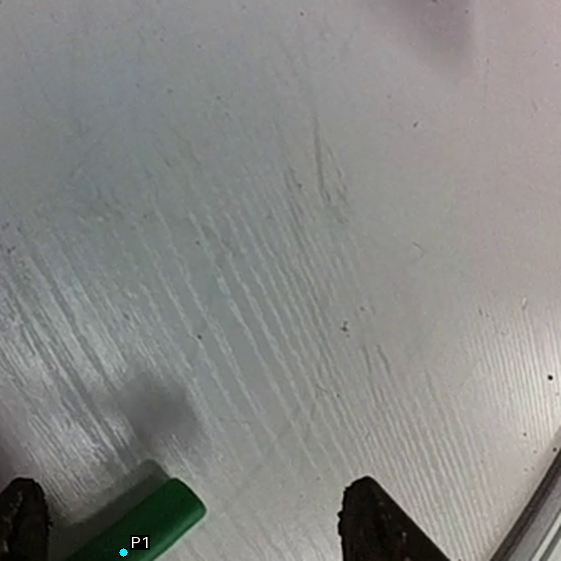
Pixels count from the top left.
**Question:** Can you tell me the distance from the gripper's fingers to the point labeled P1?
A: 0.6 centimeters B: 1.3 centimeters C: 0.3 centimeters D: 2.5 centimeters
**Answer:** D

